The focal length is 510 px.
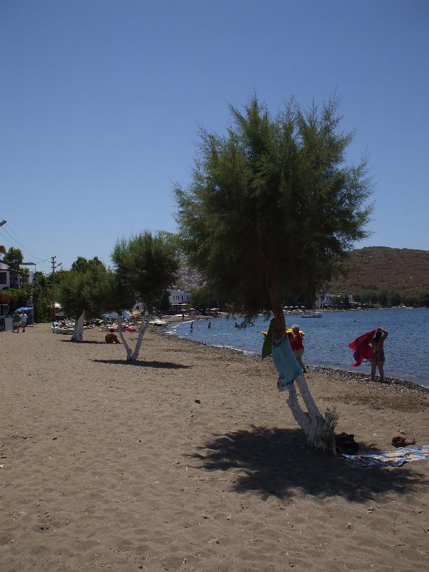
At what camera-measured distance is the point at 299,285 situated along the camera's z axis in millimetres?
7711

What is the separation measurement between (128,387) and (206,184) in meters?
6.95

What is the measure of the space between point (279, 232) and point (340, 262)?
4.42 ft

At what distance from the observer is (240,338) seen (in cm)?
5234

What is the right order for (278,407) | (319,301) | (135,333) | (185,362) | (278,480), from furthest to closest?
(135,333) → (185,362) → (278,407) → (319,301) → (278,480)

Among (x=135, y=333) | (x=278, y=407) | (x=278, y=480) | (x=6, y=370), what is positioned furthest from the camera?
(x=135, y=333)

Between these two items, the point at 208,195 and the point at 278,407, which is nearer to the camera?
the point at 208,195

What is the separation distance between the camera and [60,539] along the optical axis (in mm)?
4578

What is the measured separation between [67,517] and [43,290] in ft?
240

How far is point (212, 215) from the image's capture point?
740 centimetres

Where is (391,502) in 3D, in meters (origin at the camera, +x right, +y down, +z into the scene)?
(1.94, 2.37, 5.61)

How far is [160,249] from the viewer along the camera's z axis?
18.9 m

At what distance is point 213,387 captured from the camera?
46.2ft

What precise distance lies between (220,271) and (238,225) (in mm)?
1117

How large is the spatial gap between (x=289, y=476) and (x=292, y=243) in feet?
10.3

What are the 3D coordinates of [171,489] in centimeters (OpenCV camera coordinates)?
(-49, 235, 590)

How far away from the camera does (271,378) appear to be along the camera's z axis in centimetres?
1770

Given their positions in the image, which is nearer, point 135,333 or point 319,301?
point 319,301

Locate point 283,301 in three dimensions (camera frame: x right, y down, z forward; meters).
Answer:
(1.16, 0.27, 8.55)

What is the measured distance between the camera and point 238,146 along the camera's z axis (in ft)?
24.5

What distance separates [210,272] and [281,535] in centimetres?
433

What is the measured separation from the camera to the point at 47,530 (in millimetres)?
4777
